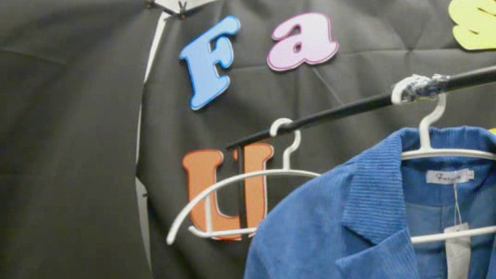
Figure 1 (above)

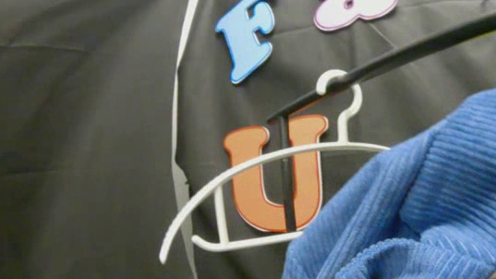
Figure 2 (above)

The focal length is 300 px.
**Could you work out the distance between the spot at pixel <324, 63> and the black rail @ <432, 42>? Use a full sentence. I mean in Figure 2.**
The spot at pixel <324, 63> and the black rail @ <432, 42> sit about 19.2 inches from each other.

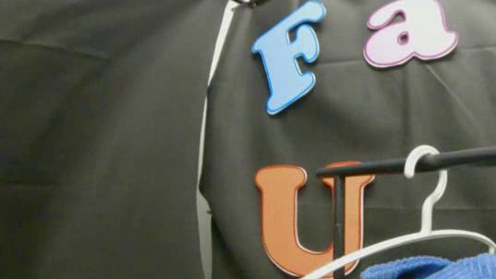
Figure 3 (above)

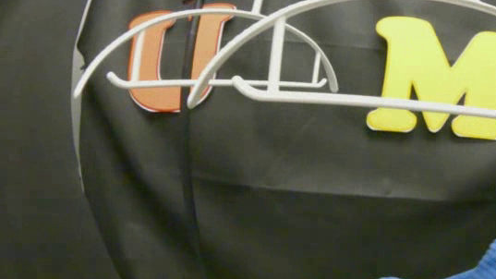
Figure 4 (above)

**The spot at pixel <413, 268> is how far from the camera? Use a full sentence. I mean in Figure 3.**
In camera coordinates, the spot at pixel <413, 268> has a depth of 4.0 inches.

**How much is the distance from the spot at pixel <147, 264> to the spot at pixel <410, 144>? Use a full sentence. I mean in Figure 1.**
The distance separating the spot at pixel <147, 264> and the spot at pixel <410, 144> is roughly 33.0 inches.

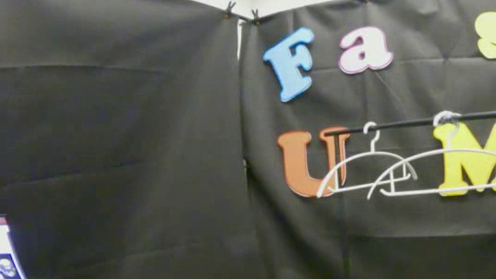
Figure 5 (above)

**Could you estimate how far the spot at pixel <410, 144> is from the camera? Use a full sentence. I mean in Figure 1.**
The distance between the lens and the spot at pixel <410, 144> is 9.9 inches.

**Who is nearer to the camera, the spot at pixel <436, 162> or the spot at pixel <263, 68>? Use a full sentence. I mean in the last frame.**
Between the spot at pixel <263, 68> and the spot at pixel <436, 162>, the nearer to the camera turns out to be the spot at pixel <436, 162>.

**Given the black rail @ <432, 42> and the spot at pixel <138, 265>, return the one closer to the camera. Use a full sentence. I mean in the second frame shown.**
Of the black rail @ <432, 42> and the spot at pixel <138, 265>, the lower depth value goes to the black rail @ <432, 42>.

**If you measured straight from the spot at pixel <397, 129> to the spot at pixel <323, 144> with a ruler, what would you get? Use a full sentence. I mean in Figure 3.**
The spot at pixel <397, 129> and the spot at pixel <323, 144> are 6.4 inches apart.

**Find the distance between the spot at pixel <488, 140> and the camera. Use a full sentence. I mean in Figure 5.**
The distance between the lens and the spot at pixel <488, 140> is 28.2 inches.

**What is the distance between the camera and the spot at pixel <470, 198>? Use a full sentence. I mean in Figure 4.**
The spot at pixel <470, 198> sits 19.9 inches from the camera.

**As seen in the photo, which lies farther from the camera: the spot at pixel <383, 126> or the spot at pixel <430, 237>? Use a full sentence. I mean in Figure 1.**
In terms of distance to the camera, between the spot at pixel <383, 126> and the spot at pixel <430, 237> the larger belongs to the spot at pixel <383, 126>.

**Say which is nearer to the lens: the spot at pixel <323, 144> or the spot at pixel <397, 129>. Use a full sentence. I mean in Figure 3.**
Between the spot at pixel <323, 144> and the spot at pixel <397, 129>, the one more in the foreground is the spot at pixel <397, 129>.

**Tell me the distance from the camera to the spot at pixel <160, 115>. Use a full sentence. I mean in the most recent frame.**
The image puts the spot at pixel <160, 115> at a depth of 40.9 inches.

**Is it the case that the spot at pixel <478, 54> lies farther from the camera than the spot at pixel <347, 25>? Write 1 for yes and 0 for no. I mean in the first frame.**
0

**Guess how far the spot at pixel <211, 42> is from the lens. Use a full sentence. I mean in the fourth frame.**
Along the camera's viewing axis, the spot at pixel <211, 42> is 25.1 inches out.

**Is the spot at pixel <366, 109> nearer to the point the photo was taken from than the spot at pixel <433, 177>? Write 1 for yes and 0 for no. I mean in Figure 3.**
0

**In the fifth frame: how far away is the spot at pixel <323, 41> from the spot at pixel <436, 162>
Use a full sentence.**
From the spot at pixel <436, 162> to the spot at pixel <323, 41> it is 27.6 inches.

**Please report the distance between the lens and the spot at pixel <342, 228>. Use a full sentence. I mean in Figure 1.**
In camera coordinates, the spot at pixel <342, 228> has a depth of 9.6 inches.

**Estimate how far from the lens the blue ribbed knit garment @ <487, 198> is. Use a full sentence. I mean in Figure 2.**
In camera coordinates, the blue ribbed knit garment @ <487, 198> has a depth of 3.2 inches.

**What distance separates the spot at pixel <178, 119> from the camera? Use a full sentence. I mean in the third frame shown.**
Along the camera's viewing axis, the spot at pixel <178, 119> is 30.3 inches out.

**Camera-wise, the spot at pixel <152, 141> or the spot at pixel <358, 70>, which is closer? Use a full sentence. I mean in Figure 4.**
For the spot at pixel <152, 141> versus the spot at pixel <358, 70>, closer to the camera is the spot at pixel <358, 70>.

